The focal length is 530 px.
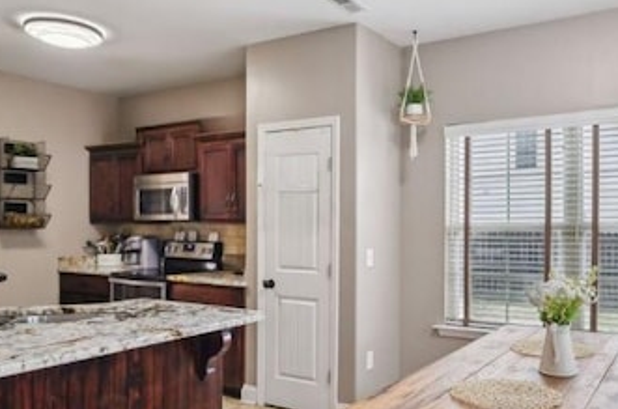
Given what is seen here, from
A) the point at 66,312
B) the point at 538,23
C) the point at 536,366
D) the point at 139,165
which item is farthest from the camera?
the point at 139,165

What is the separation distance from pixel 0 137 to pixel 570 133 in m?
5.01

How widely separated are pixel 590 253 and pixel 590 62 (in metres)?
1.23

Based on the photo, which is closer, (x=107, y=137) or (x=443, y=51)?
(x=443, y=51)

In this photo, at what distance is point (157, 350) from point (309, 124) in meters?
1.95

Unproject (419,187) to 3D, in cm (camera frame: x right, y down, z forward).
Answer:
(85, -12, 396)

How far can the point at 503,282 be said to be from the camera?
3546 mm

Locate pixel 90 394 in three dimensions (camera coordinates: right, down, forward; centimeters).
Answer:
(-85, 77, 228)

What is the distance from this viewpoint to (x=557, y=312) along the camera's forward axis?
5.98 feet

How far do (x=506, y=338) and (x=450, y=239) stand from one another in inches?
56.4

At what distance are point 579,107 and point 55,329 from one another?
311 cm

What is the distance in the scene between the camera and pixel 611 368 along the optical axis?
6.12ft

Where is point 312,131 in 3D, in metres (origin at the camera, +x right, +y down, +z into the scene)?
(0.06, -0.51, 3.88)

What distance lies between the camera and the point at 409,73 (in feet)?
13.3

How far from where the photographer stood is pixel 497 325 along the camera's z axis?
3.53m

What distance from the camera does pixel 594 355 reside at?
81.2 inches

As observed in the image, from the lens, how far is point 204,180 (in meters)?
5.11

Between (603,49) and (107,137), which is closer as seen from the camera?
(603,49)

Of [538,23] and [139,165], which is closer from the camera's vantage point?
[538,23]

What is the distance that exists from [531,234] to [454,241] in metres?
0.57

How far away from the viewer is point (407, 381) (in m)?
1.82

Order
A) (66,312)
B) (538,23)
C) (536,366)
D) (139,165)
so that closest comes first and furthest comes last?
(536,366), (66,312), (538,23), (139,165)

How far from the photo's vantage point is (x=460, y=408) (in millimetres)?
1523
